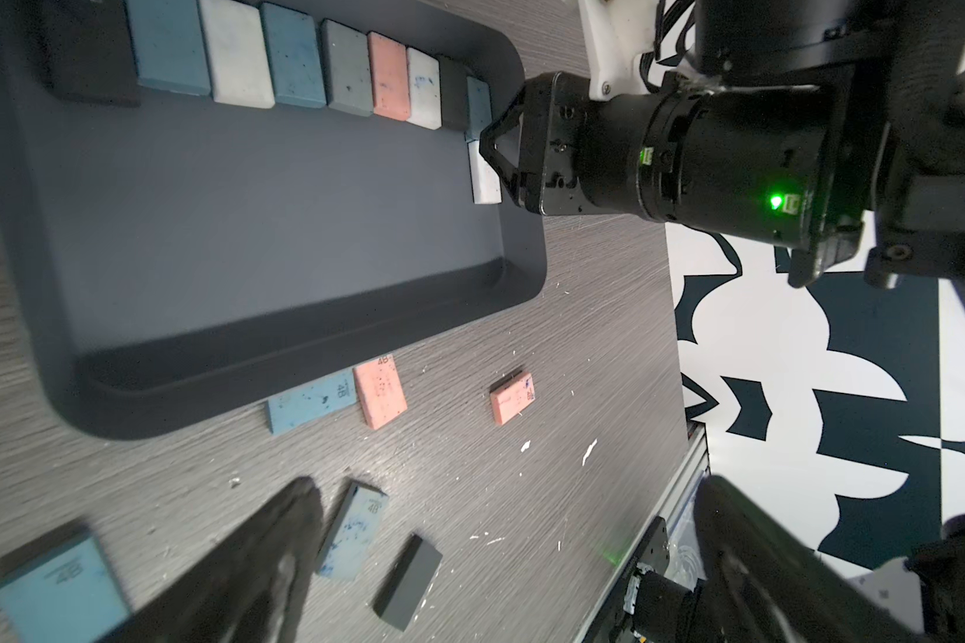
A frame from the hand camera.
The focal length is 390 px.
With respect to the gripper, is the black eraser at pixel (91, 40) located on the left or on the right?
Confirmed: left.
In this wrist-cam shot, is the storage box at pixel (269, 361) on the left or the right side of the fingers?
I'm going with left.
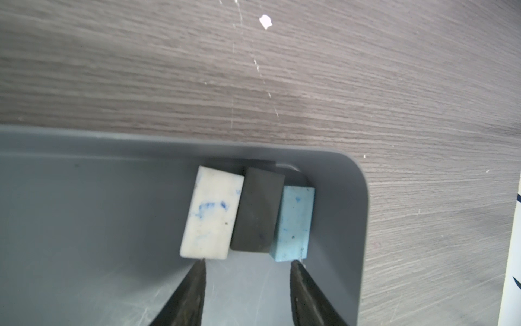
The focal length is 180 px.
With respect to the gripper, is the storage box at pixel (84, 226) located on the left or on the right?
Confirmed: left.
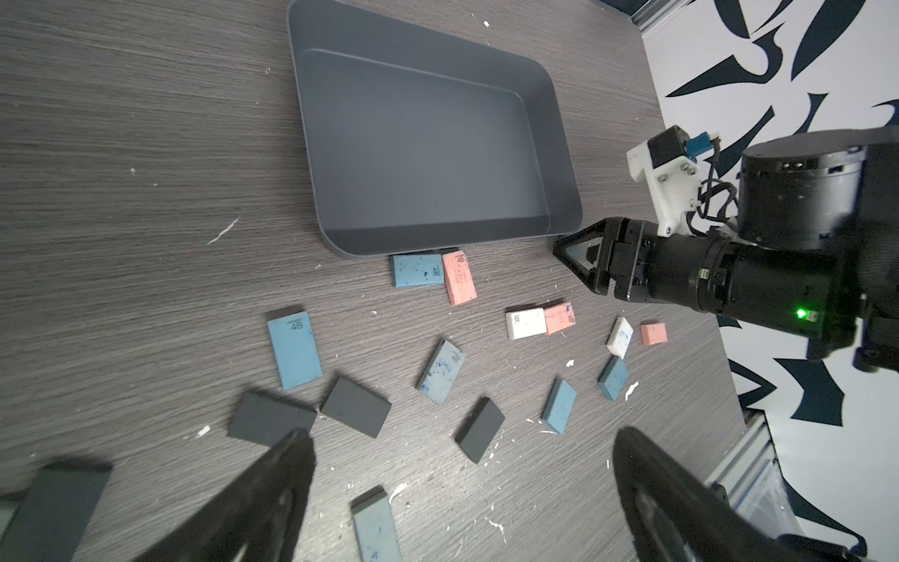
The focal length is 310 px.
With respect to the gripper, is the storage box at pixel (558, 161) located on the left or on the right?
Confirmed: right.
